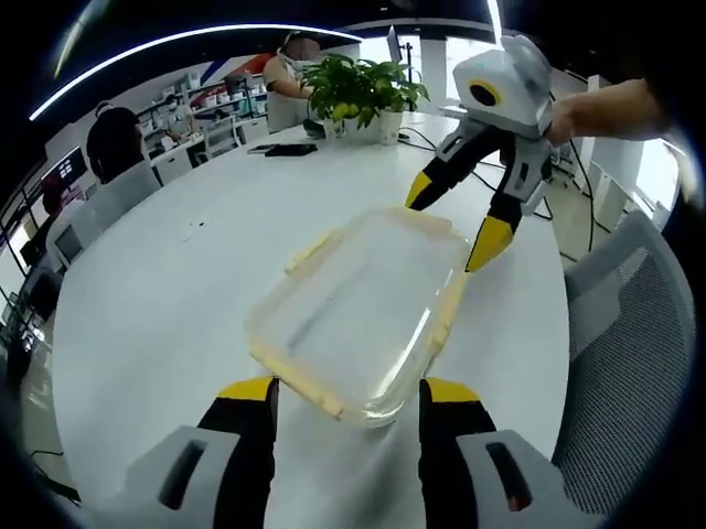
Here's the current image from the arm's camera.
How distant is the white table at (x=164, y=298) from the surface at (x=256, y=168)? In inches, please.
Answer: roughly 18.2 in
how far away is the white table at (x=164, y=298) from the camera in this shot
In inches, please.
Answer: roughly 9.5 in
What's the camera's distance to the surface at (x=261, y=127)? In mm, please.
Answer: roughly 2651 mm
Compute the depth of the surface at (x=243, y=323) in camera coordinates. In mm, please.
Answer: roughly 214 mm
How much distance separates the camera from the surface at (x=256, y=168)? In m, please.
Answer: roughly 0.568 m
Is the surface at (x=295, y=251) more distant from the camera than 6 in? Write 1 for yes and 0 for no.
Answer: 1
